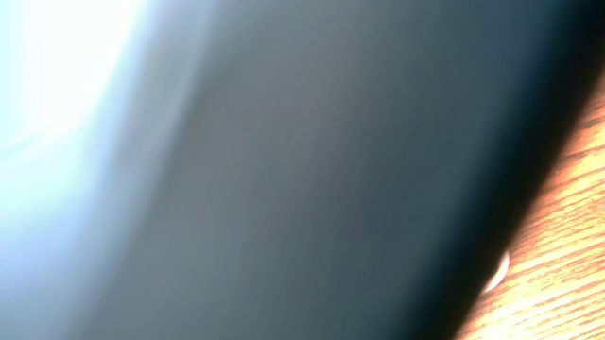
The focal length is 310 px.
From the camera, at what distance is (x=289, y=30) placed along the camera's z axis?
0.360 ft

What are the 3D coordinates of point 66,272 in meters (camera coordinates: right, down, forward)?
(-0.100, 0.043, 0.129)

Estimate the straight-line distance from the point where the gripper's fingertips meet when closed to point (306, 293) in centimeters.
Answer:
3.7

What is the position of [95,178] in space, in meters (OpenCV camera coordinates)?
(-0.083, 0.003, 0.122)

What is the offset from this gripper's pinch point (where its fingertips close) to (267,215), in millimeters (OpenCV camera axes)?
(-14, -16, 27)

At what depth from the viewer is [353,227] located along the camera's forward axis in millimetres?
125

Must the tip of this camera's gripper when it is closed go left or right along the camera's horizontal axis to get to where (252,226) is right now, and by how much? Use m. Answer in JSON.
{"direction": "left", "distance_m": 0.019}

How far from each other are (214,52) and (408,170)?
3.36 inches

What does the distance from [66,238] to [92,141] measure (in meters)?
0.044

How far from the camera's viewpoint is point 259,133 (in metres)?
0.117

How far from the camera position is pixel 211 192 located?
0.120m

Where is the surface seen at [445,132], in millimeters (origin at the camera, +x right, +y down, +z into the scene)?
(54, -14, 116)

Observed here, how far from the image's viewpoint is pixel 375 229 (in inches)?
4.90

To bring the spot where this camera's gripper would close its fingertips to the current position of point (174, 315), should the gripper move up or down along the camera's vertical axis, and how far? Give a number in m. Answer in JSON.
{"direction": "down", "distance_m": 0.029}

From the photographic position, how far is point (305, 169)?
0.120 metres

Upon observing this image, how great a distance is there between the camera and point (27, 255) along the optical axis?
12.6cm

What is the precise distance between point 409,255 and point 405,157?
4.0 centimetres

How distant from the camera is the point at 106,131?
118mm

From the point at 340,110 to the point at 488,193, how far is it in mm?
64

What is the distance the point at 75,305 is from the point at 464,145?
17.4 cm

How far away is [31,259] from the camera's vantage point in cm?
12.6

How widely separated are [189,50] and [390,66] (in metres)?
0.074
